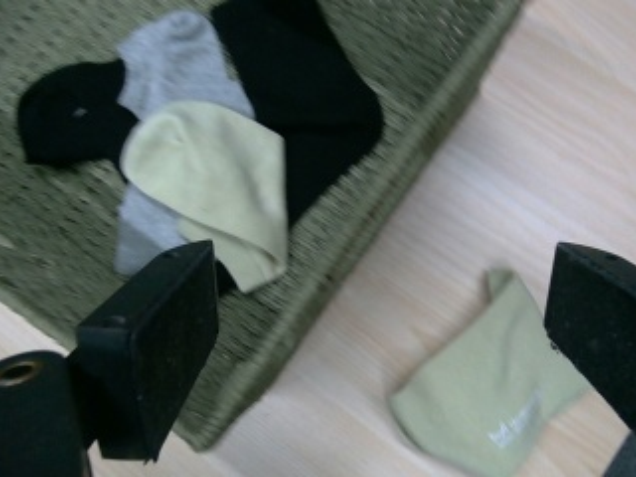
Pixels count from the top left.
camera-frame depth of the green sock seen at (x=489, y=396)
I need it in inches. 10.5 in.
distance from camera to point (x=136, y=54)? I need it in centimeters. 29.6 cm.
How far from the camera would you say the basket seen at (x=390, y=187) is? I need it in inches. 7.1 in.
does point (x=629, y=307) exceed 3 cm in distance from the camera Yes.
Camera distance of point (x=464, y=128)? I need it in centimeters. 29.0 cm.
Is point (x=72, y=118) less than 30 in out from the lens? Yes.
